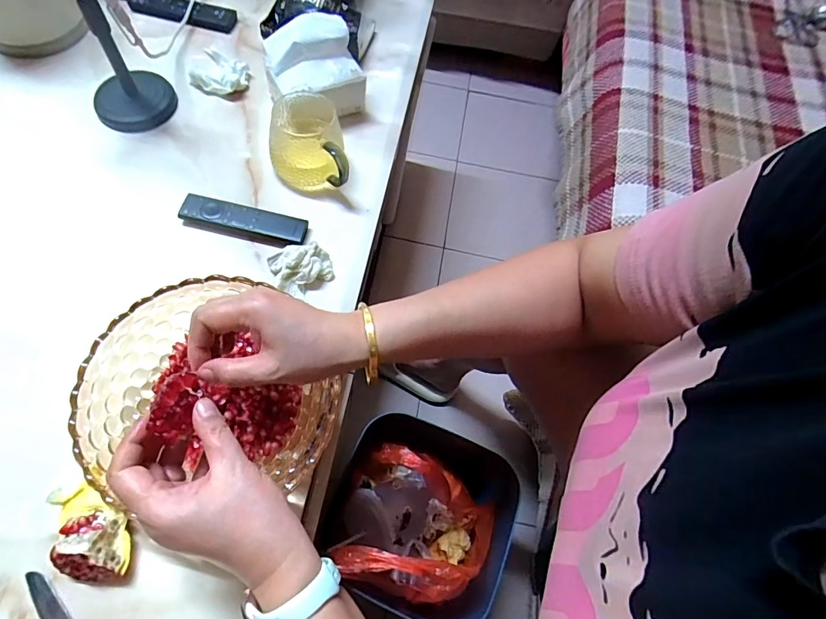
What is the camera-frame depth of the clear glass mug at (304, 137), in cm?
54.9
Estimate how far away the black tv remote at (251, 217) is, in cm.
53.3
